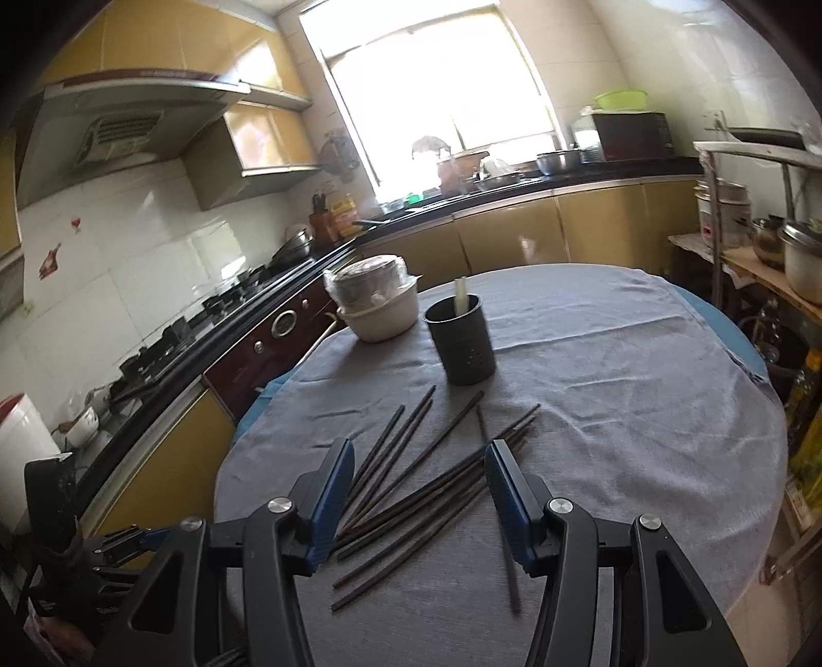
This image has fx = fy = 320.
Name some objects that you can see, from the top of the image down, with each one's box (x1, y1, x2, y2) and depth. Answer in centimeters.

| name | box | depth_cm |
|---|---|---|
| metal bowl | [536, 149, 582, 176] | 122.6 |
| metal bowl | [476, 172, 521, 191] | 123.6 |
| black gas stove | [110, 264, 290, 406] | 59.3 |
| white plastic container | [338, 277, 419, 343] | 61.6 |
| dark gray cup | [424, 295, 496, 386] | 39.3 |
| dark wooden chopstick | [476, 404, 521, 615] | 18.0 |
| dark wooden chopstick | [332, 404, 539, 553] | 28.3 |
| dark wooden chopstick | [331, 428, 526, 612] | 27.3 |

